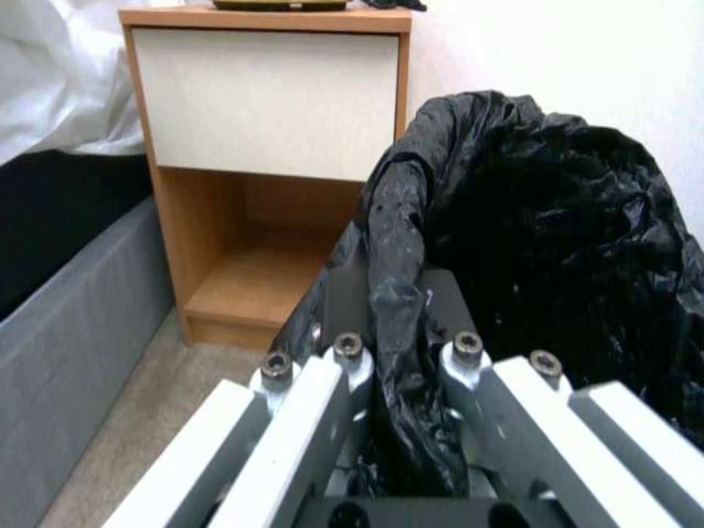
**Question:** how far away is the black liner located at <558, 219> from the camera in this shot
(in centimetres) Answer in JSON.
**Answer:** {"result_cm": 18.8}

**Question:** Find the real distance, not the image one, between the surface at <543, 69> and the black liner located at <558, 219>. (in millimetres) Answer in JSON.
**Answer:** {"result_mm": 668}

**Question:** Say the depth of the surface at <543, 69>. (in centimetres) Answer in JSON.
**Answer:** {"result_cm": 72.4}

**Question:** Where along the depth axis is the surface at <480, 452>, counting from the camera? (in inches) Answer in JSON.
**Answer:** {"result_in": 3.5}

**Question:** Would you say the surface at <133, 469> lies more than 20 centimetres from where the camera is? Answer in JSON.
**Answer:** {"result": true}

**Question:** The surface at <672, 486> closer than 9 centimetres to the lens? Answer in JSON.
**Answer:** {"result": true}

